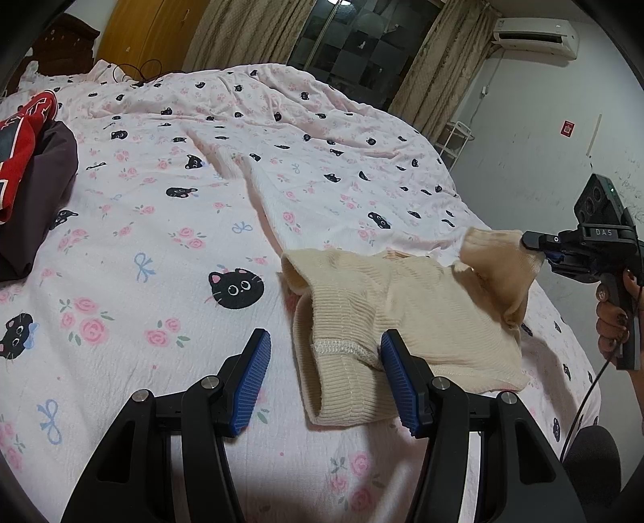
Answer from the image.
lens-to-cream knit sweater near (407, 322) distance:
6 inches
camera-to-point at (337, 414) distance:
4 inches
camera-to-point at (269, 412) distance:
4 inches
